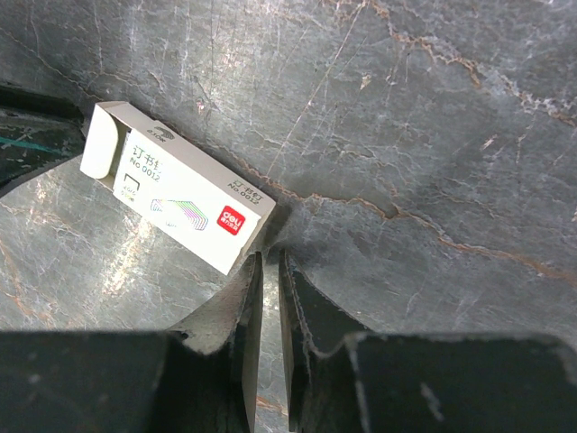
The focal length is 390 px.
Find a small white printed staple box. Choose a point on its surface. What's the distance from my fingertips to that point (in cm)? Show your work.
Where the fingertips would meet: at (270, 261), depth ≈ 15.0 cm
Small white printed staple box: at (198, 202), depth ≈ 13.4 cm
Forward = object depth − fingertip depth = 13.4 − 15.0 = -1.6 cm
Right of the fingertips ≈ -2.5 cm
Down from the fingertips ≈ -2.2 cm
Total distance = √(forward² + right² + down²) = √((-1.6)² + (-2.5)² + (-2.2)²) = 3.7 cm
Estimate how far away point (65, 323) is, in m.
0.22
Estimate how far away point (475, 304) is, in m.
0.13
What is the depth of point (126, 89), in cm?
14.5
